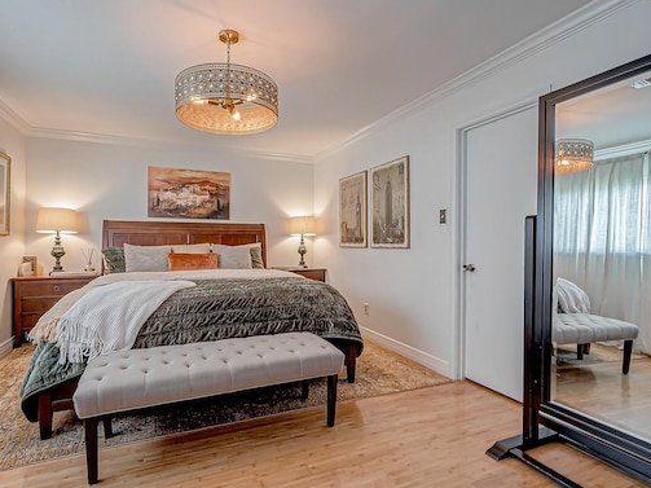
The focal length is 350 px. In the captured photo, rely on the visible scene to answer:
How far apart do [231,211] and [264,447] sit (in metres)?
3.59

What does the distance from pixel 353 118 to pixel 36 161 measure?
376 centimetres

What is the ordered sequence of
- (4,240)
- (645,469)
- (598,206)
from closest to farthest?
(645,469) → (598,206) → (4,240)

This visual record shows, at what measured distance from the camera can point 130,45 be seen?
2.29 metres

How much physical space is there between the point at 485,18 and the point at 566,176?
106 cm

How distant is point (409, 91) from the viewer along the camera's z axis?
10.5 feet

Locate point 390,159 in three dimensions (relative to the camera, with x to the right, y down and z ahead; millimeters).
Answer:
(685, -910, 3862)

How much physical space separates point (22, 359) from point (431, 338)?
152 inches

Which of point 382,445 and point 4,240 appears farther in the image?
point 4,240

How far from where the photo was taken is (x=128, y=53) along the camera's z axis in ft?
7.83

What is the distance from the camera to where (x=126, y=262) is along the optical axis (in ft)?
12.3

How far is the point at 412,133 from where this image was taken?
11.7ft

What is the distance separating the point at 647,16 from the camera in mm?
1940

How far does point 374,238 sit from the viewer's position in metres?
4.10

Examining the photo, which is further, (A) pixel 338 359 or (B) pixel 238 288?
(B) pixel 238 288

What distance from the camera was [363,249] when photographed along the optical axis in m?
4.35

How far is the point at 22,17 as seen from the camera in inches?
77.2

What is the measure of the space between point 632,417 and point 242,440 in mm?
1976

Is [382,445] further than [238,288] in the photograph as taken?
No

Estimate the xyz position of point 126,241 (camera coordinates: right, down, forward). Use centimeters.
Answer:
(-257, -3, 426)

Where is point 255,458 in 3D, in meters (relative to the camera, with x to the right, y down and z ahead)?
(-0.37, 1.14, 1.78)

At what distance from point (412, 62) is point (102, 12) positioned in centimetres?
209

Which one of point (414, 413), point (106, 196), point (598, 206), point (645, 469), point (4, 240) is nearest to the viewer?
point (645, 469)
